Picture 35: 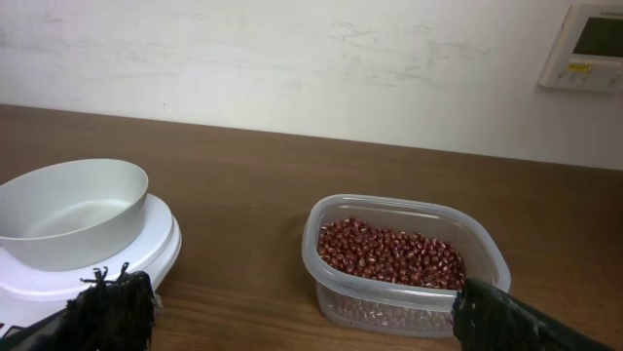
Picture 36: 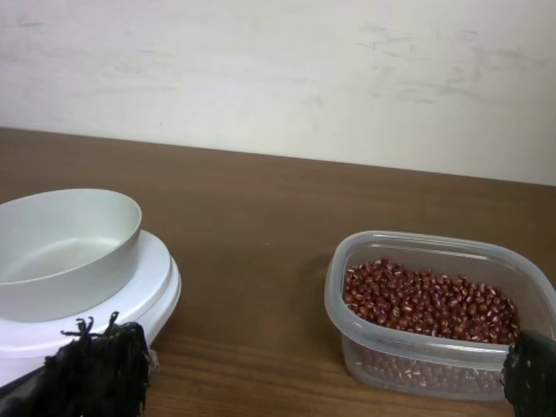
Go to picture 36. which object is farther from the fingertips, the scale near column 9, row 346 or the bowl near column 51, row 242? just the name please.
bowl

